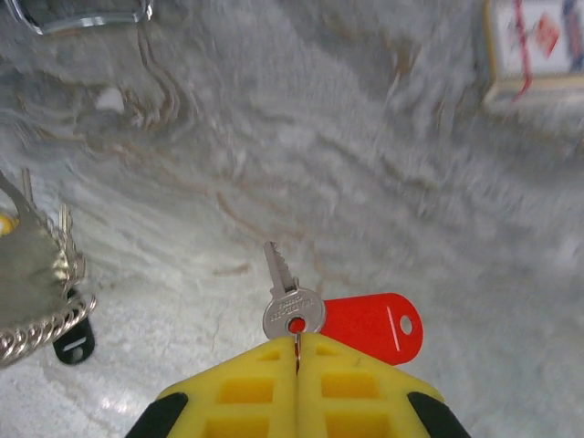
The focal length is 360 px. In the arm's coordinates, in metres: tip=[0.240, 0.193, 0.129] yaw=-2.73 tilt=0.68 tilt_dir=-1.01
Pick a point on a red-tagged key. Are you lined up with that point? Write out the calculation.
Red-tagged key: pixel (292, 311)
Spot straight below the gripper: (320, 327)
Error right in the picture: about -0.001 m
Error up in the picture: about 0.012 m
Picture right, in the arm's axes = (cos(yaw), sin(yaw)) = (cos(-2.73), sin(-2.73)) = (-0.916, -0.400)
Picture up, in the arm's axes = (-sin(yaw), cos(yaw)) = (0.400, -0.916)
Move = error right * picture right + error up * picture up = -0.001 * (-0.916, -0.400) + 0.012 * (0.400, -0.916) = (0.006, -0.011) m
New position = tip + move = (0.240, 0.193) + (0.006, -0.011) = (0.246, 0.182) m
Length of the move = sqrt(0.006^2 + (-0.011)^2) = 0.013 m
Lined up (within 0.02 m)? 0.013 < 0.02, so yes
